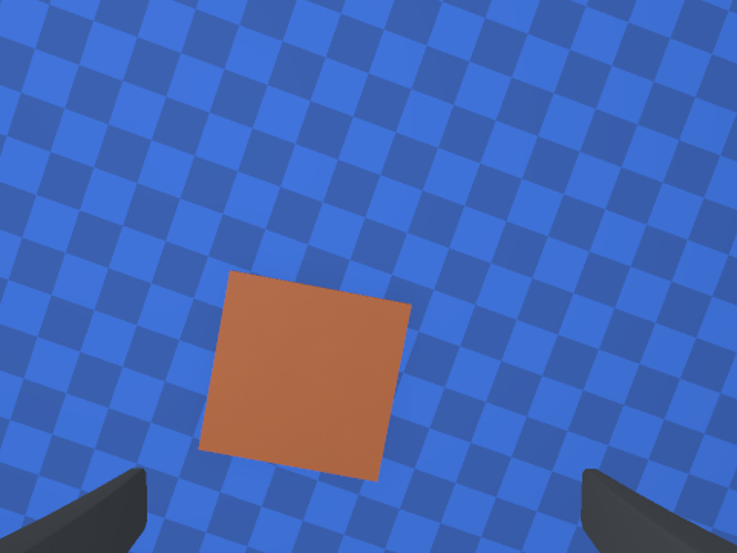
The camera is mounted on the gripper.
how far is the surface at (120,202) from the tile at pixel (304,376) in real life
Give it in centimeters.

8.9 centimetres

Find the distance between the surface at (192,320) and the surface at (584,552). Give it in centimeters.

16.6 centimetres

I want to know how far the tile at pixel (304,376) is from the camera. Give it in centimeters.

20.3 centimetres

Estimate the camera's range to the surface at (584,552). Give it in centimeters.

20.8 centimetres

what is distance of the surface at (330,273) to the camera
Give it in centimeters.

20.4 centimetres

Estimate the true distance between the surface at (330,273) and the surface at (461,549). Give it in centimeters.

11.2 centimetres

Is the gap between the camera and the surface at (120,202) smaller than 10 centimetres? Yes or no?

No

Quick one: depth of the surface at (494,37) (centimeters)?

20.0 centimetres

